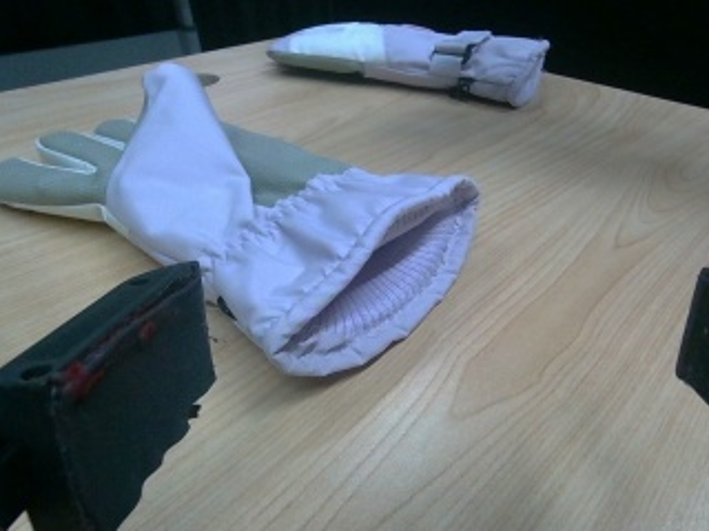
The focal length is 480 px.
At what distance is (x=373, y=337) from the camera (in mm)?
170

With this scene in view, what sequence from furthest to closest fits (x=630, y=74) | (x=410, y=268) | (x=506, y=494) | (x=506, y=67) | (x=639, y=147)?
1. (x=630, y=74)
2. (x=506, y=67)
3. (x=639, y=147)
4. (x=410, y=268)
5. (x=506, y=494)

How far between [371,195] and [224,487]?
0.105 metres

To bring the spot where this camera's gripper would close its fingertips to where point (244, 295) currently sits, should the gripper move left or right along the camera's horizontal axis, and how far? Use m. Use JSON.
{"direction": "left", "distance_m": 0.054}

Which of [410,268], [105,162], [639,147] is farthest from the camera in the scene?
[639,147]

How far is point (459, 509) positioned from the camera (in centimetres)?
12.6

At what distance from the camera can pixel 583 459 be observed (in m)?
0.135

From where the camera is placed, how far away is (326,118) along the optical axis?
1.186 ft

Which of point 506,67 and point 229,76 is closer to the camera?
point 506,67

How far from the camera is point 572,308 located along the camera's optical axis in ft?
0.609

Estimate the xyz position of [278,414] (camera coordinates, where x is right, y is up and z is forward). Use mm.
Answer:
(-24, -47, 155)

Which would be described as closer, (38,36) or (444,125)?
(444,125)

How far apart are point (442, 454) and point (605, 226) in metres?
0.156

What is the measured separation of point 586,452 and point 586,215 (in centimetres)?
14.2

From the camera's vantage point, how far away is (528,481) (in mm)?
131

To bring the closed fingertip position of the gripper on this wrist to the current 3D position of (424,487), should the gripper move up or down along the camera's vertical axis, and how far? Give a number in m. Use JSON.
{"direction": "down", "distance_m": 0.054}

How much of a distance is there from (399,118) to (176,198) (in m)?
0.203

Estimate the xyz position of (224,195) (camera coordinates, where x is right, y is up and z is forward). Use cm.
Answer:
(-5.3, 2.9, 20.6)

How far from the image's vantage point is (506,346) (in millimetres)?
172

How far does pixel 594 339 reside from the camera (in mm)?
172

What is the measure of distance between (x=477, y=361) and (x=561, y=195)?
0.447ft

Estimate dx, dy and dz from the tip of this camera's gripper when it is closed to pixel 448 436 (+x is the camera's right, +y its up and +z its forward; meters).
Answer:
(0.009, -0.045, 0.032)

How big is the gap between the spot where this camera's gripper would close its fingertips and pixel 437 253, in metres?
0.086

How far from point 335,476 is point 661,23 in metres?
0.457

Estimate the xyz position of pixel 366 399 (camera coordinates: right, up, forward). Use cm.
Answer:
(0.4, -4.4, 15.7)

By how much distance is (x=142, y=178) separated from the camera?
0.214 metres

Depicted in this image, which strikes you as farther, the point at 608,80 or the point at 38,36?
the point at 38,36
